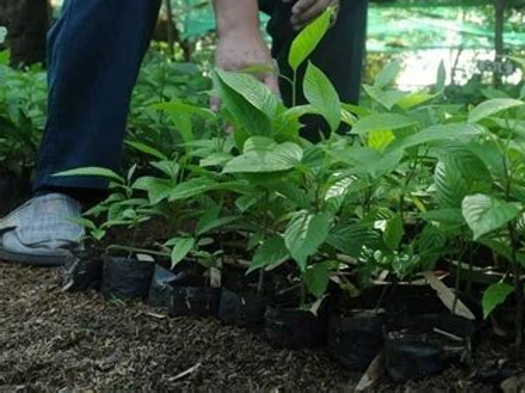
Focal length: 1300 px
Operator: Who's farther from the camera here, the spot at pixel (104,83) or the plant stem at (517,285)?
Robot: The spot at pixel (104,83).
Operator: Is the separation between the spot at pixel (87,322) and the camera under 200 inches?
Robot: yes
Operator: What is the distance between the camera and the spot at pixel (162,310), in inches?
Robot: Estimated at 92.3 inches.
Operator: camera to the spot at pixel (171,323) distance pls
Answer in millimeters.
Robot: It's about 2282 millimeters away.
